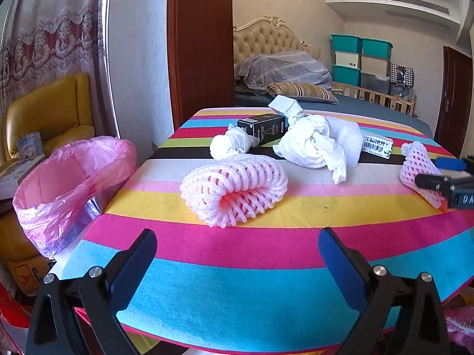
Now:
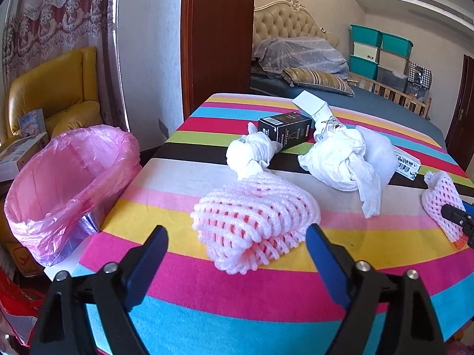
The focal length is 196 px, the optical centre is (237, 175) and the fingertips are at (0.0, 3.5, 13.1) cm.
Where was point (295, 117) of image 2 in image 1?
[270, 116]
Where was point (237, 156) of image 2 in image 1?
[218, 147]
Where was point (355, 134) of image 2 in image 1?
[318, 118]
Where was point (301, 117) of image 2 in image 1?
[275, 116]
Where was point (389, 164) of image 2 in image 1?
[355, 141]
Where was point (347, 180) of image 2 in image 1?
[314, 154]
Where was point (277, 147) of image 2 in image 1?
[254, 140]
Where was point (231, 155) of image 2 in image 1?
[213, 147]
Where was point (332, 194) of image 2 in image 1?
[305, 172]
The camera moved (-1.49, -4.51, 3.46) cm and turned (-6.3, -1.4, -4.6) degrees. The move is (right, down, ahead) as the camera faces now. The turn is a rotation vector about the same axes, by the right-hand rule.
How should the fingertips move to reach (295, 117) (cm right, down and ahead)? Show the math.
Same point in image 1: (270, 116)
Lens distortion: too large to triangulate
Depth by eye ~ 28.7 cm
Right of the camera ~ 8.9 cm
Down from the camera ~ -9.1 cm
From the fingertips = (right, down, depth) - fingertips = (8.9, -9.1, 28.7) - (0.0, 3.5, 13.1) = (8.9, -12.6, 15.6) cm
If I closed now, would that point be between the fingertips? no
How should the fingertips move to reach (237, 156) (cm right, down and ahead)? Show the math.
Same point in image 1: (218, 147)
Lens distortion: small
Corrected for the turn = (218, 147) rotated by (6.3, 1.4, 4.6) degrees = (226, 123)
Parallax in y = 123 - 156 = -33 px
Pixels from centre = 123 - 175 = -52 px
Depth = (focal length * move down - pixels from centre * move ahead) / parallax = (196 * (-4.51) - (-52) * 3.46) / (-33) = (-883.96 - (-179.92)) / (-33) = -704.04 / (-33) = 21.3 cm
Right of the camera = (x - centre x) * depth / focal length = (237 - 237) * 21.3 / 196 = 0.0 cm
Down from the camera = (y - centre y) * depth / focal length = (156 - 175) * 21.3 / 196 = -2.1 cm
From the fingertips = (right, down, depth) - fingertips = (0.0, -2.1, 21.3) - (0.0, 3.5, 13.1) = (0.0, -5.6, 8.2) cm
If I closed now, would that point be between the fingertips? no
